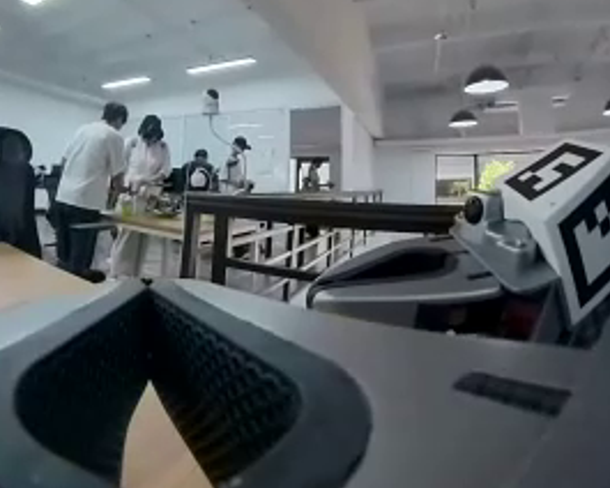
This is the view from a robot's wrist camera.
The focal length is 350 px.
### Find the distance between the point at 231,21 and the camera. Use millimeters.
4509 mm

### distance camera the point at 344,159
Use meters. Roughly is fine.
5.48 m

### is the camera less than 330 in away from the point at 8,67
Yep

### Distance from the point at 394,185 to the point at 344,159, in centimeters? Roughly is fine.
194 cm

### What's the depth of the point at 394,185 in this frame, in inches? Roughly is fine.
278 in

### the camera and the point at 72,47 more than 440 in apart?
Nope

